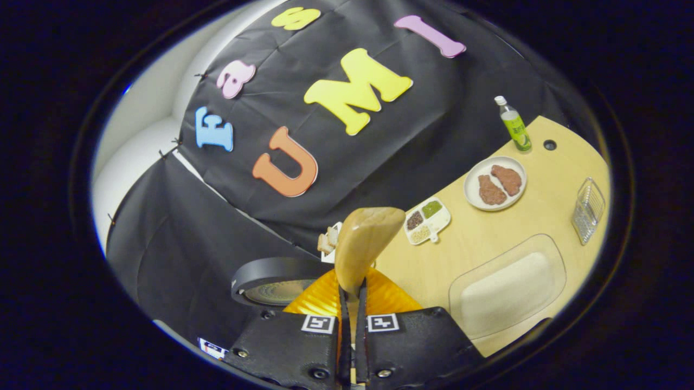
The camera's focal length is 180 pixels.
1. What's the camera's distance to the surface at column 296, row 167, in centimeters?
73.9 centimeters
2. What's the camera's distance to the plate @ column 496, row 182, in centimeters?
37.9 centimeters
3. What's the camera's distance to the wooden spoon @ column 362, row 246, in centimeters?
8.9 centimeters
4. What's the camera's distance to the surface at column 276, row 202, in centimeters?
85.2 centimeters
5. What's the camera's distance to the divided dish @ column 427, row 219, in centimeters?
55.5 centimeters
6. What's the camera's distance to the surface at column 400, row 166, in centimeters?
67.4 centimeters
